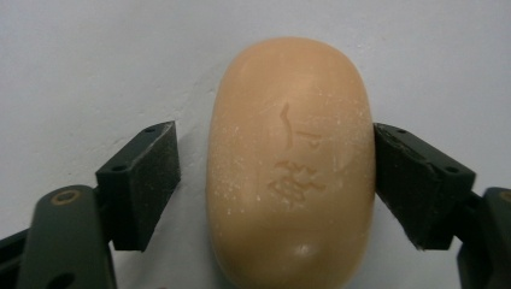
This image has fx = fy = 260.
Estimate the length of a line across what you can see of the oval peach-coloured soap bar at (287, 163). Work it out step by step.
Physical span ≈ 5.2 cm
Endpoints: (209, 163), (374, 163)
Span in pixels = 374 - 209 = 165 px
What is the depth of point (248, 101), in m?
0.080
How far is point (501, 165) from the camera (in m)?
0.113
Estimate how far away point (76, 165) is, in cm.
10.6
